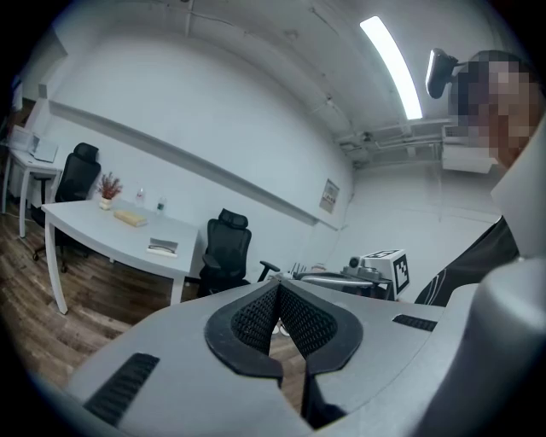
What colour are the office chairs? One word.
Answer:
Black
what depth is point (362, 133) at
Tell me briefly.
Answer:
It's roughly 1.62 m from the lens.
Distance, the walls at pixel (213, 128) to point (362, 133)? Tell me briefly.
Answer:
2.14 m
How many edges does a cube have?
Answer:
Twelve edges
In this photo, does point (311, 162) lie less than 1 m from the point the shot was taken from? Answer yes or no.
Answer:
no
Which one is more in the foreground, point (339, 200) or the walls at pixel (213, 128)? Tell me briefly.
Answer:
The nearer one is the walls at pixel (213, 128).
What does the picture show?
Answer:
A fisheye view from a gripper in a white-walled room with a wooden floor, showing a white table, office chairs and a person at the right whose face is blurred.
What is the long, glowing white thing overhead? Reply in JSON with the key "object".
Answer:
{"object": "ceiling light"}
